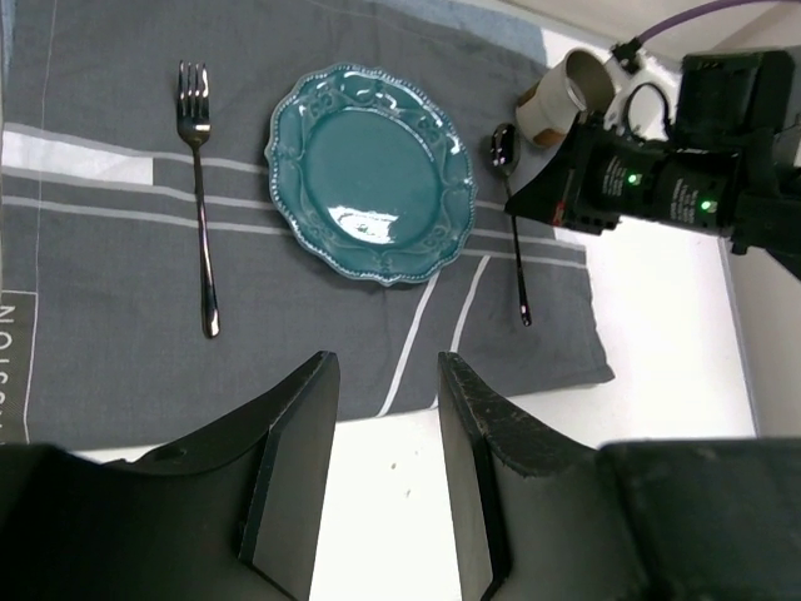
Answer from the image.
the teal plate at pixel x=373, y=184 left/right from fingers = 0.021 metres to the left.
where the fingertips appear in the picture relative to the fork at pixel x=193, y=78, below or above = Below.
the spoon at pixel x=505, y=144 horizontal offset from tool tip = 0.114 metres to the right.
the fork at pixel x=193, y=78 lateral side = Left.
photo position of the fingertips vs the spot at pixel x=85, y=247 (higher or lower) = Lower.
